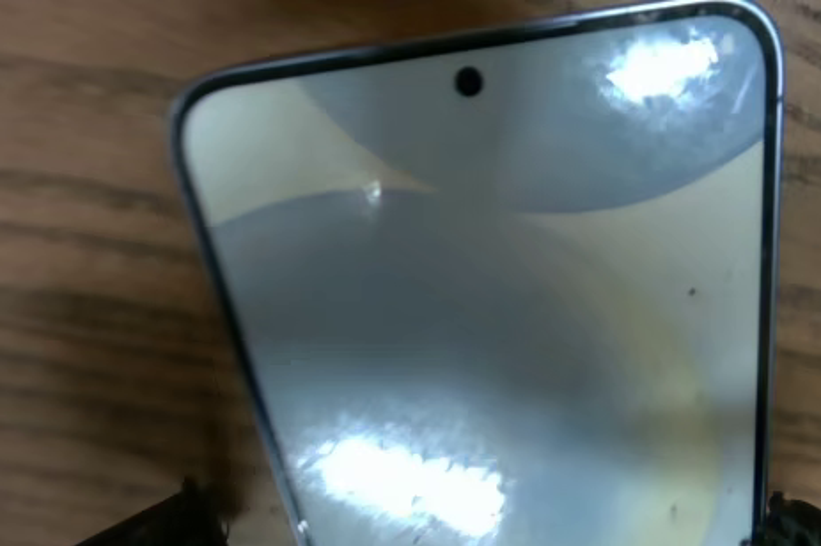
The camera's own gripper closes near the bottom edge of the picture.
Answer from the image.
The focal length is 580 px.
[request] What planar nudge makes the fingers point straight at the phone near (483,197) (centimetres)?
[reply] 0.1 to the left / 5.3 up
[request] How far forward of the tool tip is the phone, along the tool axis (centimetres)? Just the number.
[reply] 0.6
